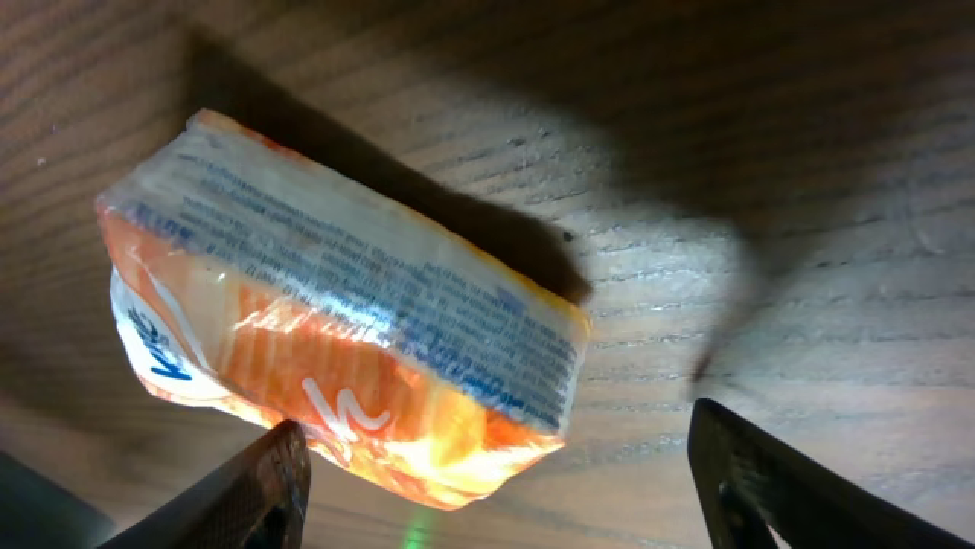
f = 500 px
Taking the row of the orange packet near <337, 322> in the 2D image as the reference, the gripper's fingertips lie below it.
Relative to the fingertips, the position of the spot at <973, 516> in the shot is lower.
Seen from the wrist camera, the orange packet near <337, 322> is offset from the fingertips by 2 centimetres to the left.
